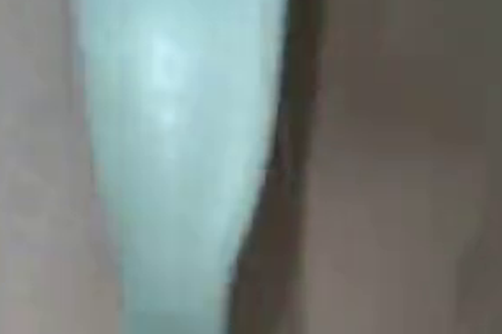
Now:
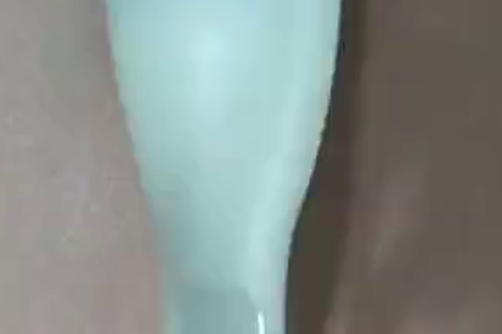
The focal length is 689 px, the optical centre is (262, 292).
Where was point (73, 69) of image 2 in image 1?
[47, 122]
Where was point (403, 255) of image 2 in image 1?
[343, 285]
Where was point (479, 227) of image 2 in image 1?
[408, 259]
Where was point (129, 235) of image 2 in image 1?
[97, 269]
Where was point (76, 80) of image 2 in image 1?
[50, 131]
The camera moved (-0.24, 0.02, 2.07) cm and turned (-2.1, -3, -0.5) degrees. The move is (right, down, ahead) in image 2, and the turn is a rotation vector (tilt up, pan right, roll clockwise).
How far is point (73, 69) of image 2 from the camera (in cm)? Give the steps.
Match in image 1: (47, 122)
Lens distortion: small
Corrected for the turn = (47, 122) rotated by (2.1, 3, 0.5) degrees = (86, 96)
Disparity in y = 96 - 69 = 27 px
Pixels from centre = 96 - 292 = -196 px
Depth = (focal length * move down - pixels from centre * move ahead) / disparity = (689 * 0.02 - (-196) * 2.07) / 27 = (13.78 - (-405.72)) / 27 = 419.5 / 27 = 15.5 cm
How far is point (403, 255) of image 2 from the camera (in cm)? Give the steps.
Match in image 1: (343, 285)
Lens distortion: small
Corrected for the turn = (343, 285) rotated by (2.1, 3, 0.5) degrees = (380, 260)
Disparity in x = 380 - 403 = -23 px
Pixels from centre = 380 - 262 = 118 px
Depth = (focal length * move right - pixels from centre * move ahead) / disparity = (689 * (-0.24) - 118 * 2.07) / (-23) = (-165.36 - 244.26) / (-23) = -409.62 / (-23) = 17.8 cm
